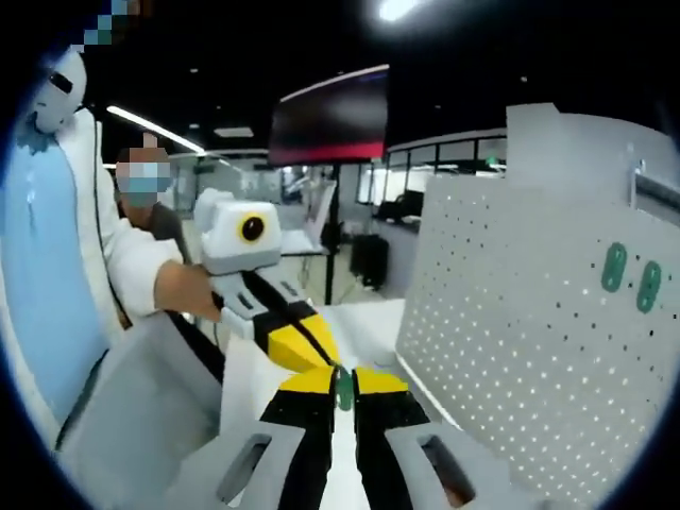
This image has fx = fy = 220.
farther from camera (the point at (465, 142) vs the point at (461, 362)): point at (465, 142)
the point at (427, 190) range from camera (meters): 0.35
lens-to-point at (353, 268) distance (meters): 2.99
